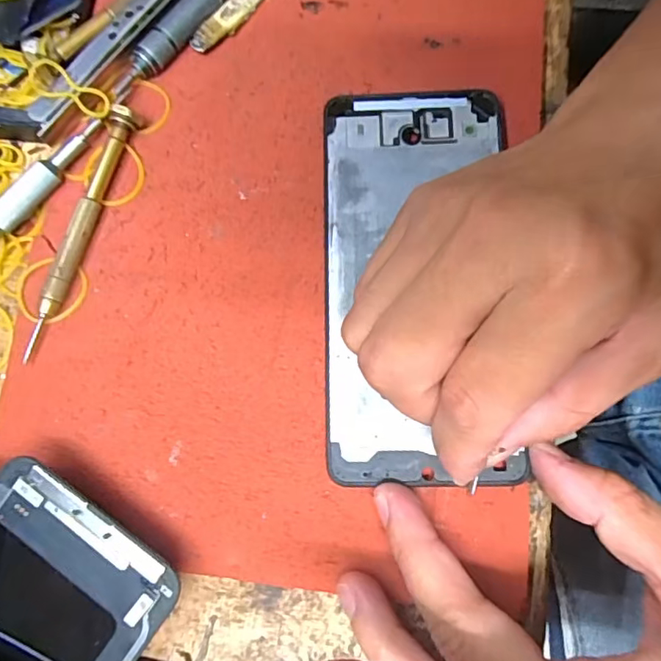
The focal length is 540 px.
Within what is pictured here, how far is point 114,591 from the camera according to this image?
0.18 metres

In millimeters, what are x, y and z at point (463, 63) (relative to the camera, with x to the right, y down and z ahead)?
(58, -115, 232)

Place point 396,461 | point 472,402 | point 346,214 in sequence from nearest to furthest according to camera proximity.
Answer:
point 472,402 < point 396,461 < point 346,214

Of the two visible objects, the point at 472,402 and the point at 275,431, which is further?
the point at 275,431

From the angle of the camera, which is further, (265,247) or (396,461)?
(265,247)

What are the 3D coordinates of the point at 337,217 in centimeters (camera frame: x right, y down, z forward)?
(0.3, -4.5, 21.5)

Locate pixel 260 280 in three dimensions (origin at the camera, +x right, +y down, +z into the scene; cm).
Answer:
(-2.8, -2.0, 21.6)

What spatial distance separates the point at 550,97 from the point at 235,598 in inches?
9.46

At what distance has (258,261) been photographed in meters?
0.22

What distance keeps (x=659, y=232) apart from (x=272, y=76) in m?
0.17

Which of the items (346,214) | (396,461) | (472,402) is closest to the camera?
(472,402)

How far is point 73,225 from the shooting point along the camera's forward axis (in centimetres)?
21.4

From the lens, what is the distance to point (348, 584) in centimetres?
18.1

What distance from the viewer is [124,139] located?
0.740 feet

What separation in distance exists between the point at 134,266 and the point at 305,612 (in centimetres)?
14.8

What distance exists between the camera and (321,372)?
0.21 m

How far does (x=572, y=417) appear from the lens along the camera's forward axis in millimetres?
168

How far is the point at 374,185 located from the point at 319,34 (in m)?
0.08

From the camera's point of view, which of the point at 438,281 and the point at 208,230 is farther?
the point at 208,230

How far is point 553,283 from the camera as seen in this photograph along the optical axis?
13.2cm

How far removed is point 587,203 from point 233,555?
0.16 meters

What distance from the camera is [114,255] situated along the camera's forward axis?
22.1cm
